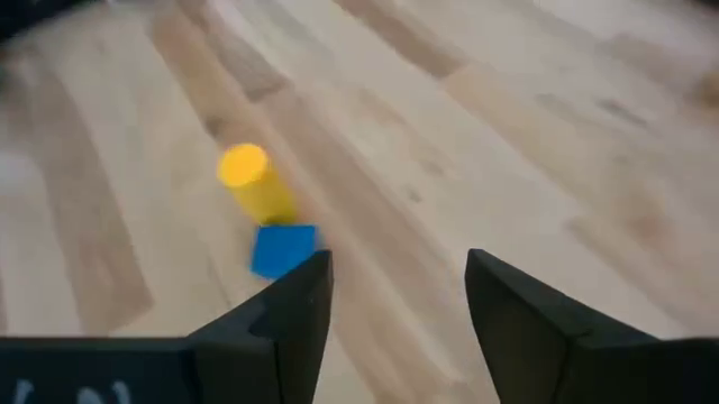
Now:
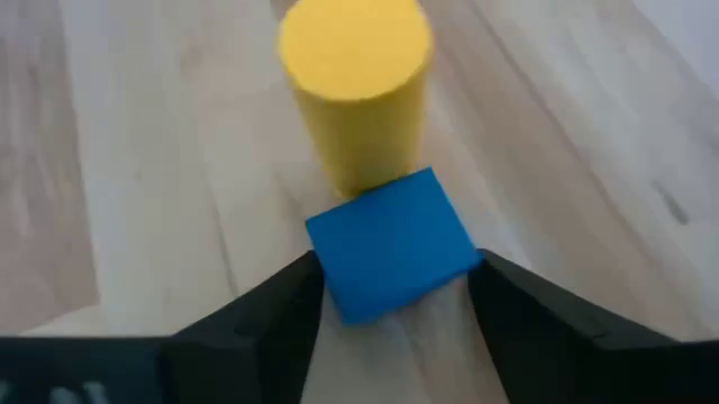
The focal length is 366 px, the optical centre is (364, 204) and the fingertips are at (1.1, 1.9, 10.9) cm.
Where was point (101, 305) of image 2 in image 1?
[156, 306]
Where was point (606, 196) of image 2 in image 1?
[383, 197]
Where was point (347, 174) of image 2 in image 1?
[262, 213]
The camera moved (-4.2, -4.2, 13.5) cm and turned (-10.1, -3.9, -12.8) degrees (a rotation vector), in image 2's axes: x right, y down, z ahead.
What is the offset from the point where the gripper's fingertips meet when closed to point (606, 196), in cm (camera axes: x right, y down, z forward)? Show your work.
In image 1: (383, 197)
Lens distortion: small
Without the rotation = (383, 197) rotated by (10.1, 3.9, 12.8) degrees = (417, 139)
Shift in x = 417 − 606 = -189 px
Pixels from centre = 417 − 364 = 53 px
Depth = (focal length × move right − pixels from centre × move ahead) ÷ shift = (366 × (-4.2) − 53 × 13.5) ÷ (-189) = (-1537.2 − 715.5) ÷ (-189) = -2252.7 ÷ (-189) = 11.9 cm
Right of the camera = (x − centre x) × depth ÷ focal length = (606 − 364) × 11.9 ÷ 366 = 7.9 cm
Down from the camera = (y − centre y) × depth ÷ focal length = (196 − 204) × 11.9 ÷ 366 = -0.3 cm
Offset = (right, down, depth) − fingertips = (7.9, -0.3, 11.9) − (1.1, 1.9, 10.9) = (6.8, -2.2, 1.0) cm
Would closing now pinch that exact spot? no
